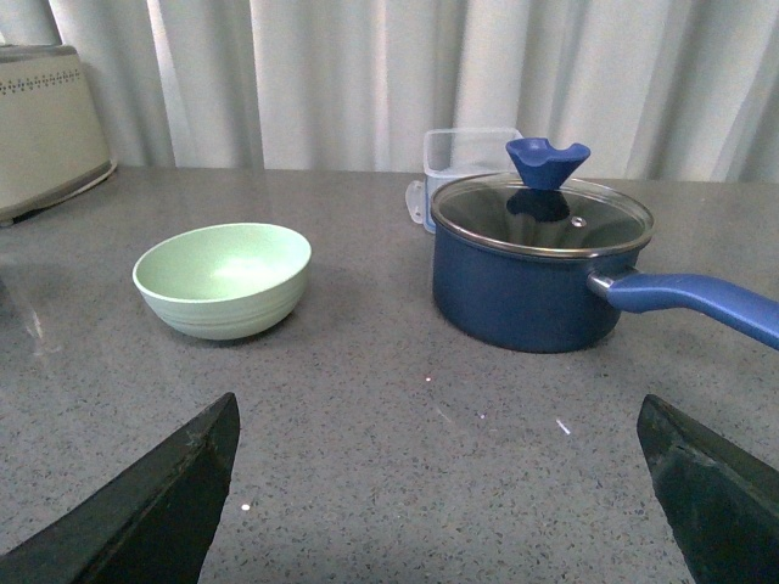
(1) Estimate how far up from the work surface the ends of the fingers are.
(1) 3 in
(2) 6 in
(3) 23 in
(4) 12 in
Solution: (2)
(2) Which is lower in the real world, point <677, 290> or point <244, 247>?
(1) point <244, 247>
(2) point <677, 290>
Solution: (1)
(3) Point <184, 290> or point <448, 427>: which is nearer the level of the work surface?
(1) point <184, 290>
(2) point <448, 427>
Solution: (2)
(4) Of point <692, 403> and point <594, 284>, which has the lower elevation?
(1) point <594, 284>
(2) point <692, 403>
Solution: (2)
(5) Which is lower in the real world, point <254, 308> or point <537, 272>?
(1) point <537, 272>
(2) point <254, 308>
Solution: (2)
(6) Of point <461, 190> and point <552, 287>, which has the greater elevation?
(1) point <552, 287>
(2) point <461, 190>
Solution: (2)
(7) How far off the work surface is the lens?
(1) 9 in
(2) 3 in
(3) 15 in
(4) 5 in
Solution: (1)
